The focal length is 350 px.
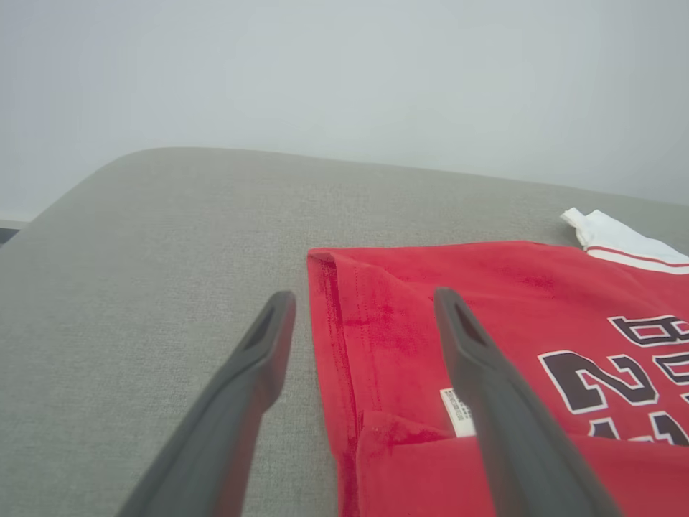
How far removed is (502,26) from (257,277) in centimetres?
54.9

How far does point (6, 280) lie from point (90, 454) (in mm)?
174

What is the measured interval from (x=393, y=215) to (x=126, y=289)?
0.24 m

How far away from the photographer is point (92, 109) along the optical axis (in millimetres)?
665

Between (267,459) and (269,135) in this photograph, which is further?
(269,135)

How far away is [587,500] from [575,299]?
26.2 centimetres

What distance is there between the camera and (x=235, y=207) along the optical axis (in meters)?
0.35

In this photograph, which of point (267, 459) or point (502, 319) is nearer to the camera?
point (267, 459)

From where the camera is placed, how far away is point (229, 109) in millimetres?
643

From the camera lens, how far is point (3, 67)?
62.9 cm

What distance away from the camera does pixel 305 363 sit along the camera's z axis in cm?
21.9

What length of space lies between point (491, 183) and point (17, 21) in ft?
2.59

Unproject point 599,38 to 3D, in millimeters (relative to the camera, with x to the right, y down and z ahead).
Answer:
(403, -350, 522)

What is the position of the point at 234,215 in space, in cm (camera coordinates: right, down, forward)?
(-10.2, -3.9, 33.9)

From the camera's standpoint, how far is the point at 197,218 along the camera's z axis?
0.33 m

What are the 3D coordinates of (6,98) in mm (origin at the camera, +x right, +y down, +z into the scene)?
(-620, -293, 664)

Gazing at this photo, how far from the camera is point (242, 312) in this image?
0.25 metres

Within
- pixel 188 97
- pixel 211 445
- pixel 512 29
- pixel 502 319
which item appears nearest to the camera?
pixel 211 445

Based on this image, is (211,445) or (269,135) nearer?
(211,445)

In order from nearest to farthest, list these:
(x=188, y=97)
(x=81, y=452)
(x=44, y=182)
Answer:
(x=81, y=452), (x=188, y=97), (x=44, y=182)

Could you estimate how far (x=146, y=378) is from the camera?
0.21 metres

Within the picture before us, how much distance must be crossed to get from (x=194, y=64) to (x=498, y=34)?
0.49m

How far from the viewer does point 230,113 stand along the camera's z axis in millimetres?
647
